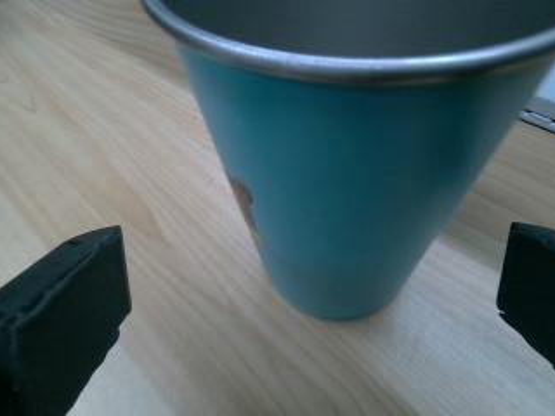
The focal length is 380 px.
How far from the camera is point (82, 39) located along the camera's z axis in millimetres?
295

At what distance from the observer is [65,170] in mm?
207

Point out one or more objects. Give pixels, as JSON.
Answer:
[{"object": "cup", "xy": [346, 156]}]

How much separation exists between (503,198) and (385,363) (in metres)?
0.098

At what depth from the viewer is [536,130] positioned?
20.0 cm

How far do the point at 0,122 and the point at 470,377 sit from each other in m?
0.288

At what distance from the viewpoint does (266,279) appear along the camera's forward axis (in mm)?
158

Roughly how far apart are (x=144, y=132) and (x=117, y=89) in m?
0.054

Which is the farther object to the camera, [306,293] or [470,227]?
[470,227]

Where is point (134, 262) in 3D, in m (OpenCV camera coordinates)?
(-0.064, 0.024, 0.168)

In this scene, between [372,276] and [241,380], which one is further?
[241,380]

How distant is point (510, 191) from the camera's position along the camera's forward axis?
6.97 inches

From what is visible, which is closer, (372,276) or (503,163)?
(372,276)

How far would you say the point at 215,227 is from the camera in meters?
0.176

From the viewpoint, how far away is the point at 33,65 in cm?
27.7

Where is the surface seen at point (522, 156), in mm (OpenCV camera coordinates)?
(124, -26, 189)

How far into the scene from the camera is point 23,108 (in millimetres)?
244
